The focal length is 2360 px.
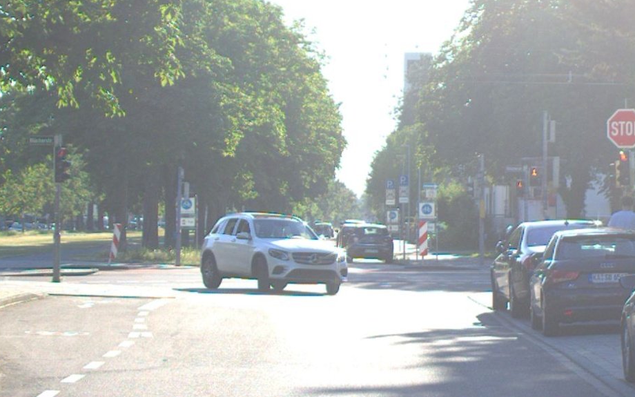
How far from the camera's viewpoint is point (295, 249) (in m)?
49.9

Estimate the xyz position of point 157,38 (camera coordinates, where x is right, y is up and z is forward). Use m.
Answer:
(-3.03, 3.00, 44.77)

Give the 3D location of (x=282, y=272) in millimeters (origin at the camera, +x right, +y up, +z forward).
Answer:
(-731, -1541, 49836)

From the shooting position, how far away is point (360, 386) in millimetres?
21751

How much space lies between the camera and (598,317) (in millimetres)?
30638

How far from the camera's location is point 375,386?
2177 centimetres

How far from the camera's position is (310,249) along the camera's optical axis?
4975cm

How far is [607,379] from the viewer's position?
922 inches

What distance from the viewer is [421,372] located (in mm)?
23952

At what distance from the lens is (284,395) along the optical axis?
67.5 feet

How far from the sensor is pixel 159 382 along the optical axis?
21.9 m

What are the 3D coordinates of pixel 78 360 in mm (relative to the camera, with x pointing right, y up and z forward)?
(-2487, -1675, 24709)
